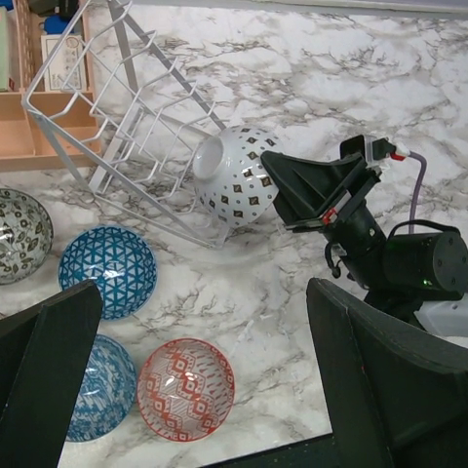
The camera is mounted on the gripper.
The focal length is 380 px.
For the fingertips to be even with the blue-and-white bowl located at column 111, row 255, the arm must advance 0.226 m.
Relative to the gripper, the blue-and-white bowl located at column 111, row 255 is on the left.
